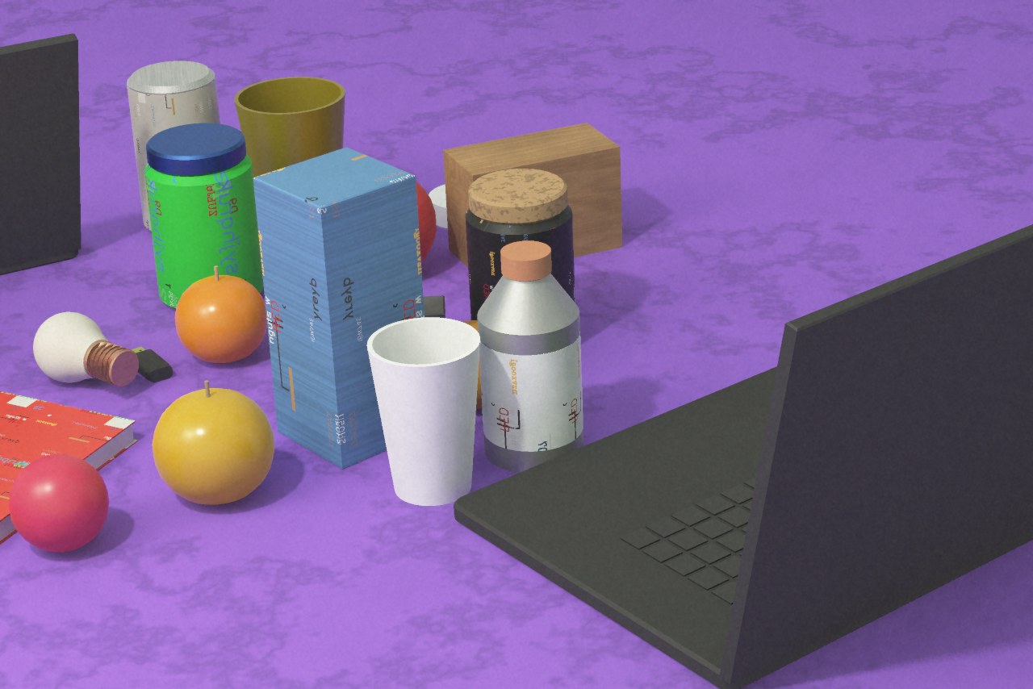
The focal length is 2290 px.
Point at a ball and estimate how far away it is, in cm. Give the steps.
Pixel: (59, 503)
Endpoints: (58, 453), (58, 552)
Size in pixels = 552 - 453 = 99 px
Real size ~ 5.6 cm
Depth = focal length * real size / size in pixels = 2290 * 5.6 / 99 = 129.5 cm
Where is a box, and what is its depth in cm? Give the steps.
Pixel: (335, 292)
Endpoints: (331, 151), (361, 460)
Size in pixels = sqrt((361 - 331)**2 + (460 - 151)**2) = 310 px
Real size ~ 19.0 cm
Depth = focal length * real size / size in pixels = 2290 * 19.0 / 310 = 140.4 cm
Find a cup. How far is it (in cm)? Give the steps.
Pixel: (427, 405)
Endpoints: (423, 318), (423, 505)
Size in pixels = 505 - 318 = 187 px
Real size ~ 11.1 cm
Depth = focal length * real size / size in pixels = 2290 * 11.1 / 187 = 135.9 cm
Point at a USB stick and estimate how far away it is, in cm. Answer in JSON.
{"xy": [152, 365], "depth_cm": 152.5}
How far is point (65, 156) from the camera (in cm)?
164.9
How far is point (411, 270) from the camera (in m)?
1.39
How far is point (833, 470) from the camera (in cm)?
112.3
